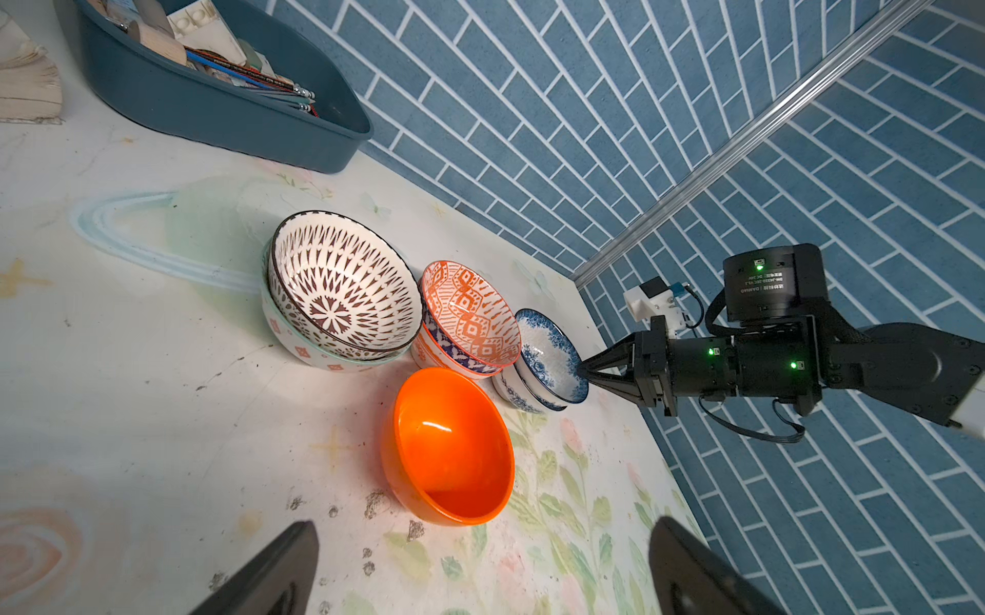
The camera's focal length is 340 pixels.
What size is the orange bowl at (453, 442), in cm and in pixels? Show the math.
Real span ~ 11.0 cm
Opposite edges: (444, 368), (450, 526)
Span in pixels = sqrt((450 - 444)**2 + (526 - 368)**2) = 158 px
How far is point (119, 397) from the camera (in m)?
0.184
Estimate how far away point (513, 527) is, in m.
0.320
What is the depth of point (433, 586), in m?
0.243
